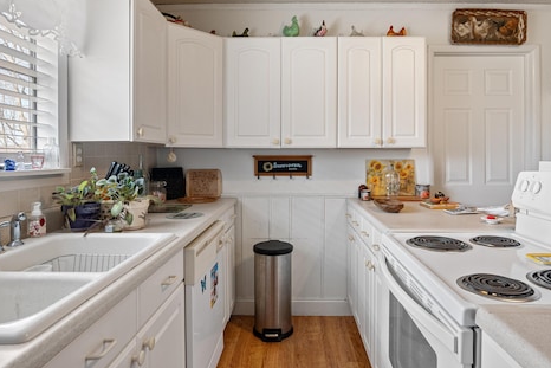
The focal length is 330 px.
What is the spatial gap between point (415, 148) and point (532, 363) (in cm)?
227

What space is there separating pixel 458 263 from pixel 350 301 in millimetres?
1634

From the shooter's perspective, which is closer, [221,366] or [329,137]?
[221,366]

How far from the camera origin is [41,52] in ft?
5.26

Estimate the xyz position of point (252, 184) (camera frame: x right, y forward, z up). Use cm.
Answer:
(-19, 278, 0)

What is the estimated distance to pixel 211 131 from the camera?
2436 millimetres

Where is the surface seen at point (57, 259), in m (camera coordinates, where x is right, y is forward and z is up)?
(-0.87, 1.37, -0.30)

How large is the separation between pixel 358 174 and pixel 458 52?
1.32 metres

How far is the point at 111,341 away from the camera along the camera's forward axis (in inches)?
35.1

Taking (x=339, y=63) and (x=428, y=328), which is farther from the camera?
(x=339, y=63)

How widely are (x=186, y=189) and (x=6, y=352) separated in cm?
222

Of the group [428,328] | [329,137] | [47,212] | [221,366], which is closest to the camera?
[428,328]

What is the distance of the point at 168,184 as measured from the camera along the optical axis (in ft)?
8.68

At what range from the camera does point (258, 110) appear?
248 centimetres

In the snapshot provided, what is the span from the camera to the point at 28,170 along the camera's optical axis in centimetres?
145

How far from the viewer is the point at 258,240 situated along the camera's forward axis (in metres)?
2.75

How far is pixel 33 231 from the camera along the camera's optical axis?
1.40 metres

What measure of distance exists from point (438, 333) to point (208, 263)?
1.19 meters

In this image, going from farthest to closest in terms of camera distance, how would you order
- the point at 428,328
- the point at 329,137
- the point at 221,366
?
the point at 329,137
the point at 221,366
the point at 428,328

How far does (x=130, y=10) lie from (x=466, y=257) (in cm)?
191

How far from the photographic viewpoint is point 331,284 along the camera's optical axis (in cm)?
274

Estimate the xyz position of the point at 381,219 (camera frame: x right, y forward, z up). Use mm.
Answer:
(596, 1827, -196)

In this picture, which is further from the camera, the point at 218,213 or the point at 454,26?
the point at 454,26
